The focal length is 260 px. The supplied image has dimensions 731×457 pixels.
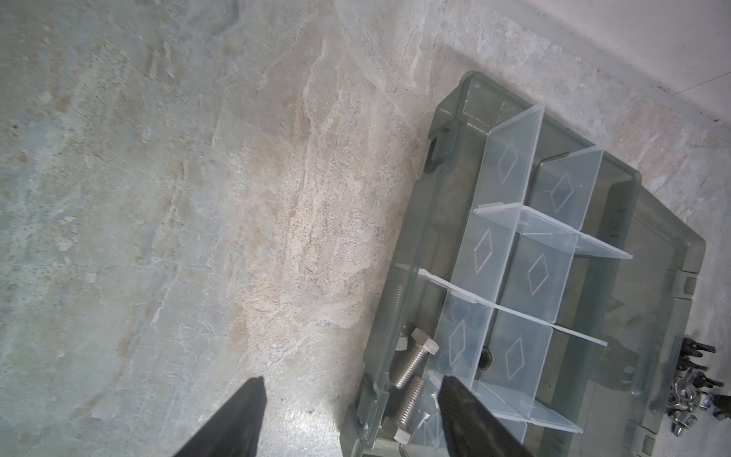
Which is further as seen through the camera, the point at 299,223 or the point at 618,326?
the point at 618,326

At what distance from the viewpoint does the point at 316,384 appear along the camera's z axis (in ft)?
0.702

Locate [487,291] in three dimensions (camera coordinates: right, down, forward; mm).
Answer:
(98, 37, 192)

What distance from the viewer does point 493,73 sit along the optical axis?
246 millimetres

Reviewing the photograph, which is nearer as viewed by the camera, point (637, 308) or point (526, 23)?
point (526, 23)

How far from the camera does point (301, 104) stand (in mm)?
201

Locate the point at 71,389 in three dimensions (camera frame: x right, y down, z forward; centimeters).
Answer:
(-19.1, 9.3, 17.0)

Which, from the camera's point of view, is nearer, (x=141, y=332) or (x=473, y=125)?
(x=141, y=332)

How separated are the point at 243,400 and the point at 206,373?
5.84 inches

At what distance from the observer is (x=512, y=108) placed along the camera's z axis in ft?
0.676

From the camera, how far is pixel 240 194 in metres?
0.193

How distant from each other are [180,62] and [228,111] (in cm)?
4.1

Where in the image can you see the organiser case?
[398, 277]

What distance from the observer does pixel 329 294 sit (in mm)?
214

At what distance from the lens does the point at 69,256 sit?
6.56 inches

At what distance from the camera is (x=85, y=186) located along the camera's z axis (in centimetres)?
16.8

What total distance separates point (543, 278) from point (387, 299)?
149 millimetres

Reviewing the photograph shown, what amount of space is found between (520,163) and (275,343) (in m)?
0.232
